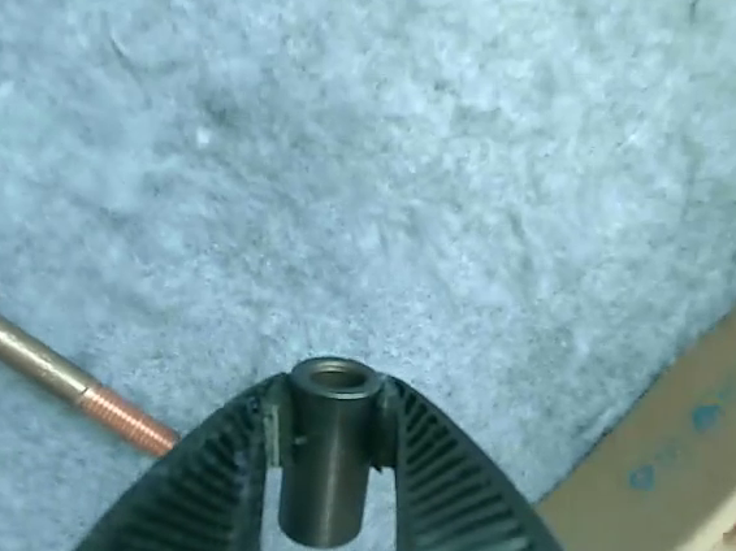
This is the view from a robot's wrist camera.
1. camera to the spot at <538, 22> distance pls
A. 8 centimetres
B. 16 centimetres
B
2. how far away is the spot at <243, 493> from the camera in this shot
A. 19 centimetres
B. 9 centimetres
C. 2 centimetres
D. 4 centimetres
B
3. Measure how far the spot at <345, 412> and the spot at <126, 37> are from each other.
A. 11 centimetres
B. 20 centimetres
A
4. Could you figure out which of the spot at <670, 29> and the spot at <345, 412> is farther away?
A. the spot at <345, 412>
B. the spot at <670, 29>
B
